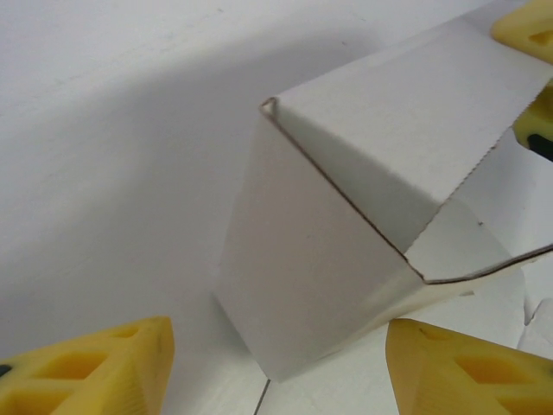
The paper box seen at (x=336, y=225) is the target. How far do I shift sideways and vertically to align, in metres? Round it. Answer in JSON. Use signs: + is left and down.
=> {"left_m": -0.01, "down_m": -0.04}
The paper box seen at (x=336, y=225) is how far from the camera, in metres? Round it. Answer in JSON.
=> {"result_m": 0.07}
